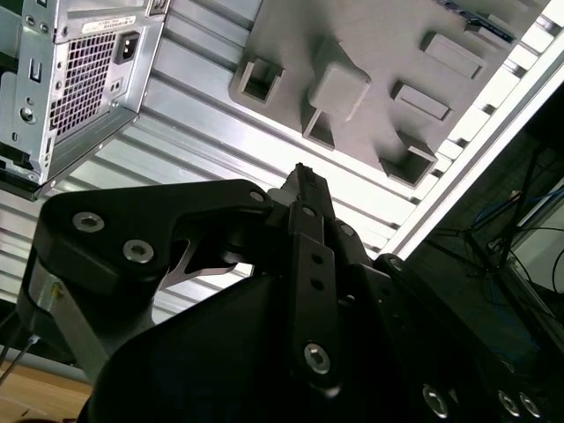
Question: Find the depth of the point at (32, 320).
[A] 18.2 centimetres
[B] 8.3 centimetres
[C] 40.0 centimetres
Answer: B

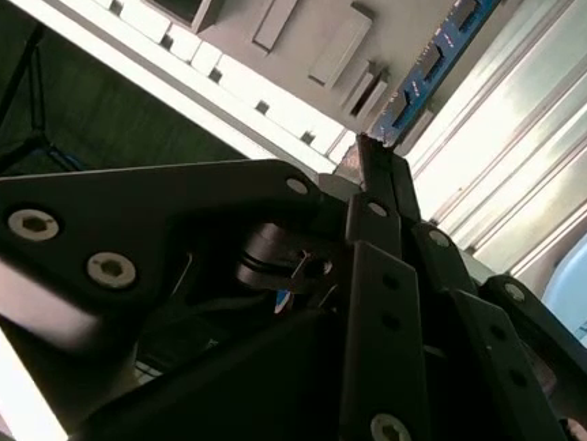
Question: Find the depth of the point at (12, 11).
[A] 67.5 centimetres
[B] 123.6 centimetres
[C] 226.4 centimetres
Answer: B

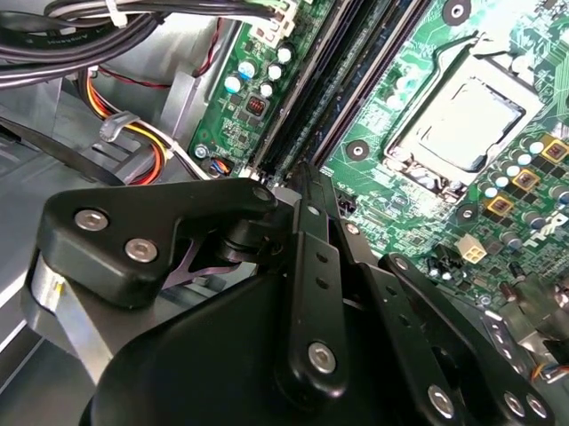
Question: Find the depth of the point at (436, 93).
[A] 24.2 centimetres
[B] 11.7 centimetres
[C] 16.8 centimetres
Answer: C

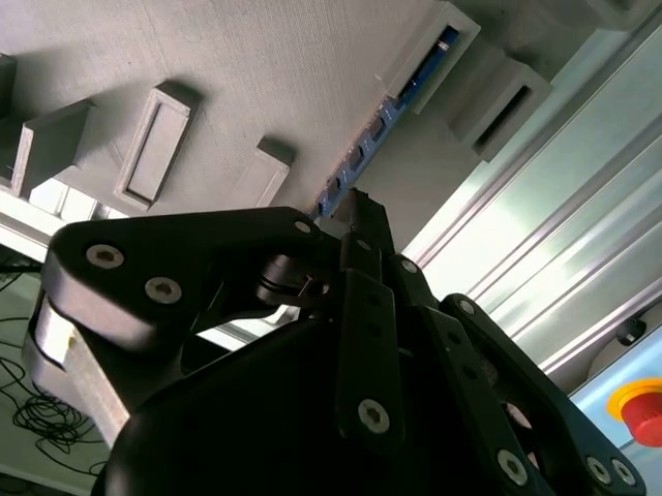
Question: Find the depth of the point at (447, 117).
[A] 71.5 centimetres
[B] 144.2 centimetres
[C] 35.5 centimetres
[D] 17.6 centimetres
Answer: D

